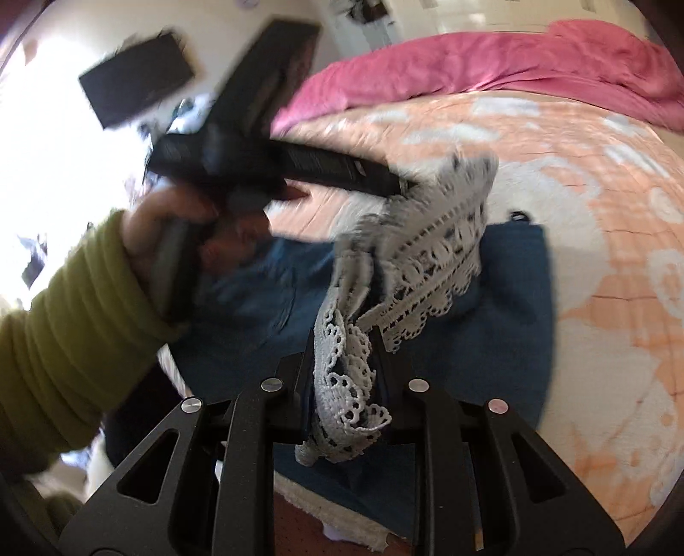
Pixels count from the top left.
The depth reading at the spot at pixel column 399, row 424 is 6 centimeters.
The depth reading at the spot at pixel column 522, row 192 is 23 centimeters.
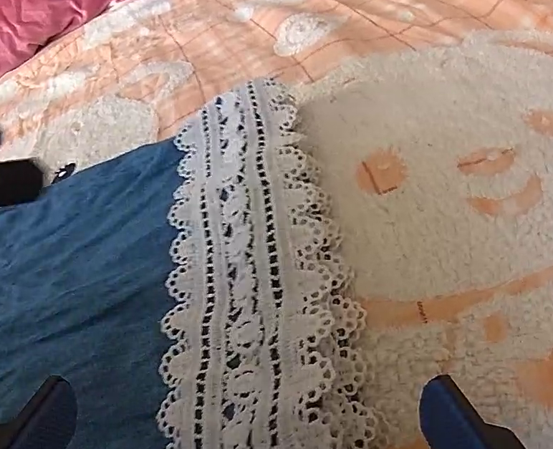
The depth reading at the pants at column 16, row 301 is 22 centimeters.
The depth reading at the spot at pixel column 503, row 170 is 17 centimeters.
